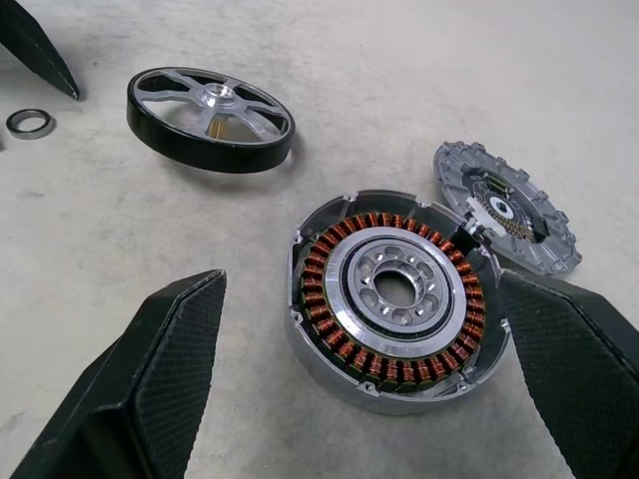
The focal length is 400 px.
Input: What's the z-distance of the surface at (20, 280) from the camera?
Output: The camera is 15.3 cm from the surface at (20, 280).
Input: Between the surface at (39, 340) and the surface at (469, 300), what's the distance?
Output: They're about 16.4 cm apart.
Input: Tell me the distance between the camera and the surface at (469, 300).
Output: Somewhere near 15.8 cm.
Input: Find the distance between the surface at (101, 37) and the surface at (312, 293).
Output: About 22.8 cm apart.
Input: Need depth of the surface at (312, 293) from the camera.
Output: Maybe 14.8 cm.
